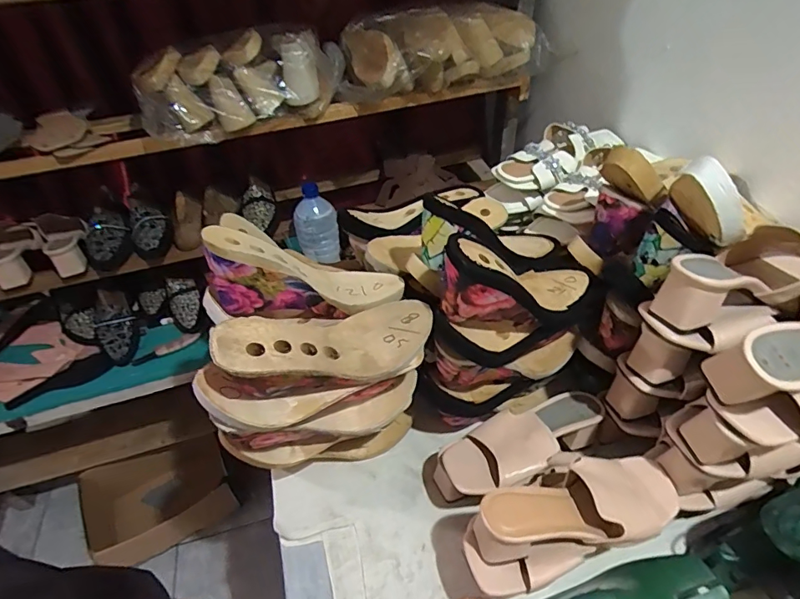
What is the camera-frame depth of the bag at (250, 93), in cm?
83.2
